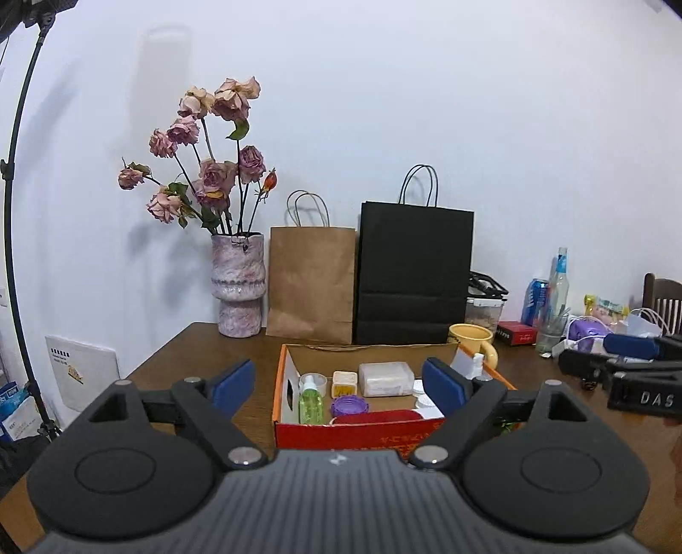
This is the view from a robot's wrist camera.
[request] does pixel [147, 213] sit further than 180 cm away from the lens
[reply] no
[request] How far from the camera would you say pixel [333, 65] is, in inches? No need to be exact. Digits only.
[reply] 27
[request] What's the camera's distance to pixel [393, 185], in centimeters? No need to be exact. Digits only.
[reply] 76
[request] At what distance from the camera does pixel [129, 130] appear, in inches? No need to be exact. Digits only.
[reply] 28
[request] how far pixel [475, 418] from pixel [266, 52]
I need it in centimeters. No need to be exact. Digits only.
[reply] 94
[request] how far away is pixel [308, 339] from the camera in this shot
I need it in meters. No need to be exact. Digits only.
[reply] 0.75
